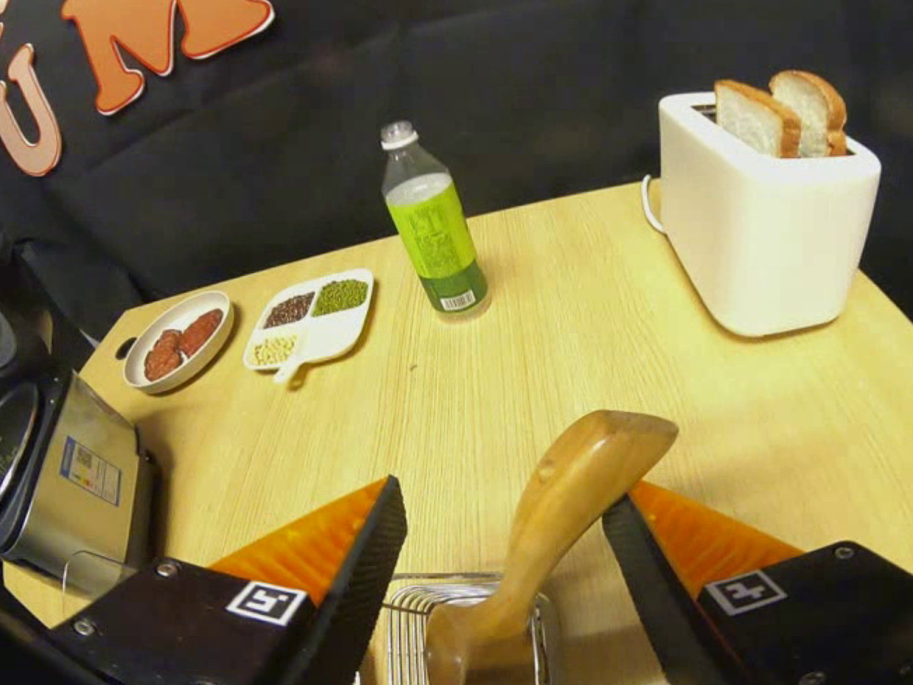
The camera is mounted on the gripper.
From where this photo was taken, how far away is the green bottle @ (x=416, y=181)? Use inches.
13.6 inches.

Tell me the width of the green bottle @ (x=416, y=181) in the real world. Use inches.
2.2 inches.

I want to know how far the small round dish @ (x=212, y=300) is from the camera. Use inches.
21.9 inches.

